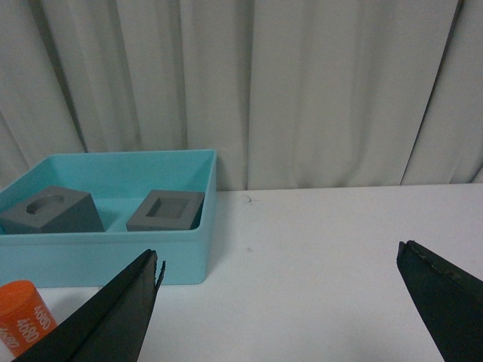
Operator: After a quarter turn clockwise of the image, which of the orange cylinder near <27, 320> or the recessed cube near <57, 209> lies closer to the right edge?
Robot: The recessed cube
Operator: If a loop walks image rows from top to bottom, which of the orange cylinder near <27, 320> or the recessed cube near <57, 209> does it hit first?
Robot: The recessed cube
